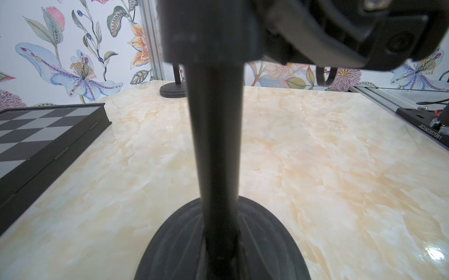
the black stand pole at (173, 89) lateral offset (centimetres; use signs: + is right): -13.7
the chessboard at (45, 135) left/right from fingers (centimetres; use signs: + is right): -22.0
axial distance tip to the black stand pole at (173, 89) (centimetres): 39.3
